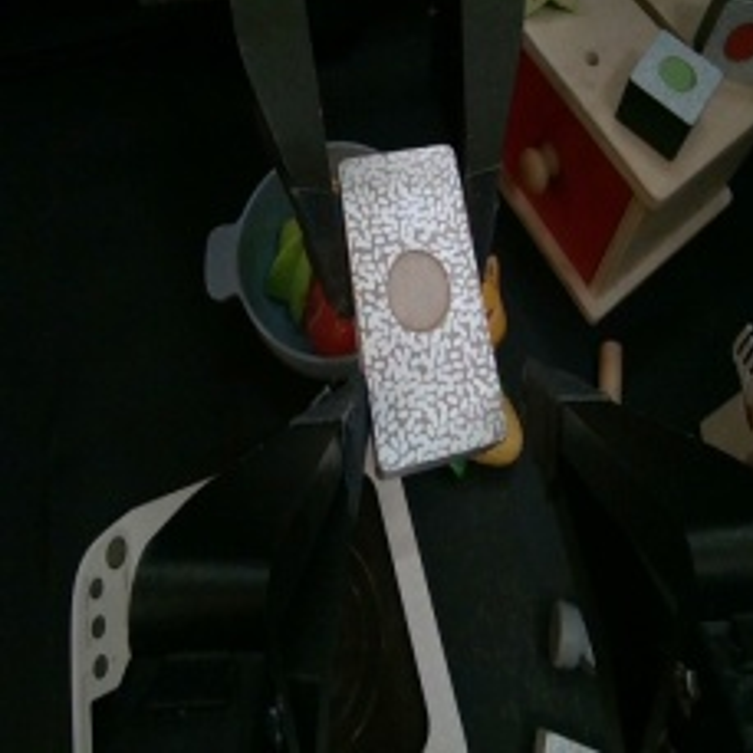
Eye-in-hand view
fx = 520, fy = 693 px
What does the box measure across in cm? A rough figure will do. 4 centimetres, roughly.
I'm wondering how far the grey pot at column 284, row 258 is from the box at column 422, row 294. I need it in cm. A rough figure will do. Approximately 19 centimetres.
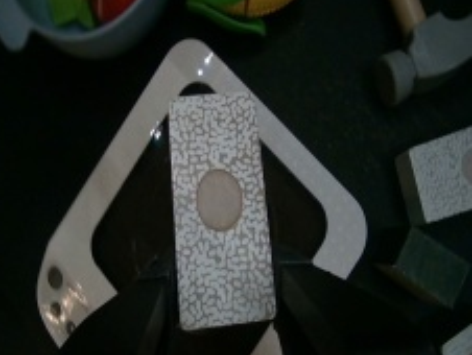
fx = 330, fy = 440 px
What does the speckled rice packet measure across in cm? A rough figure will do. 3 centimetres, roughly.
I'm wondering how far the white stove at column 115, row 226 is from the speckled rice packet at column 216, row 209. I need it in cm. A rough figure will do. Approximately 13 centimetres.
